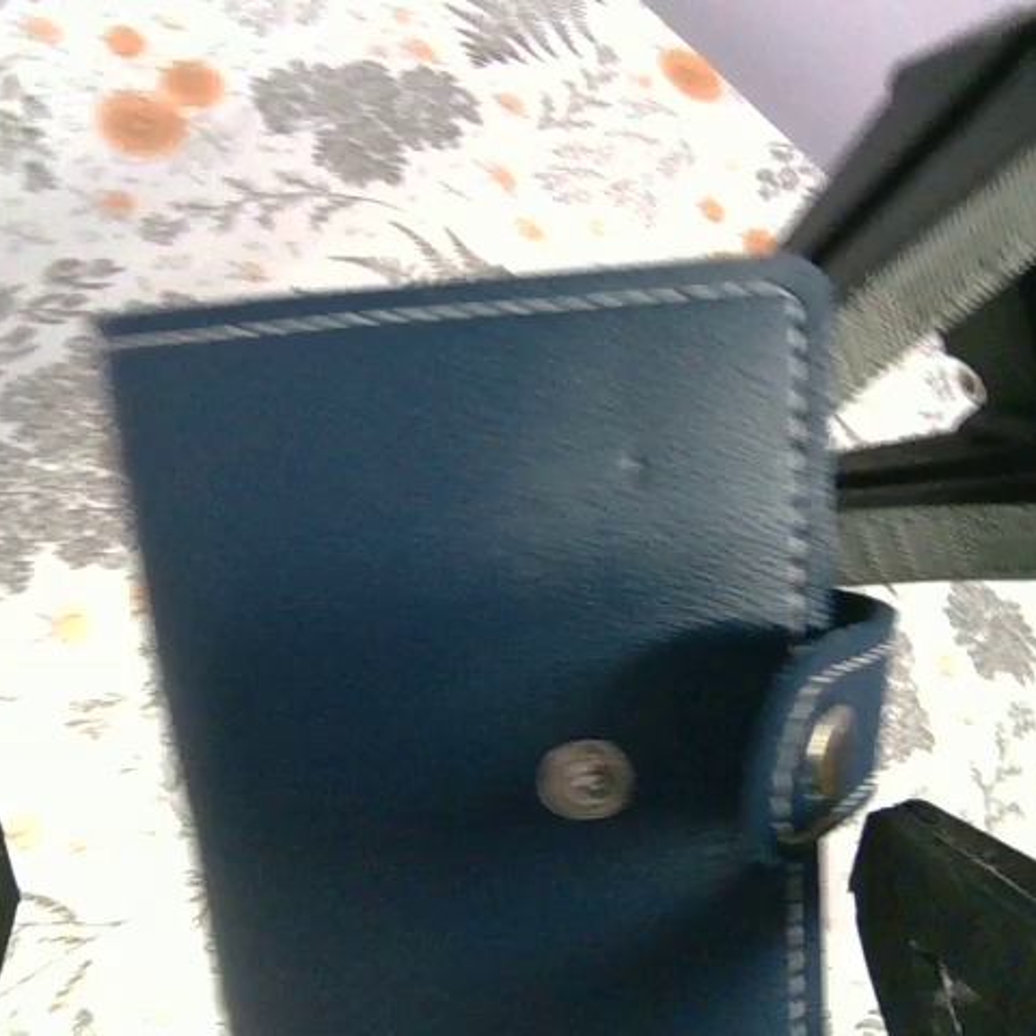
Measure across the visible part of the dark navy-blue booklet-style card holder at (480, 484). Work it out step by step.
Physical span ≈ 7.9 cm
Opposite edges: (167, 699), (887, 636)
Span in the image = √((887 - 167)² + (699 - 636)²) = 723 px
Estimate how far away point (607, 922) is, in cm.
10.2
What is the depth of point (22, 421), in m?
0.353
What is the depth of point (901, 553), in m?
0.108
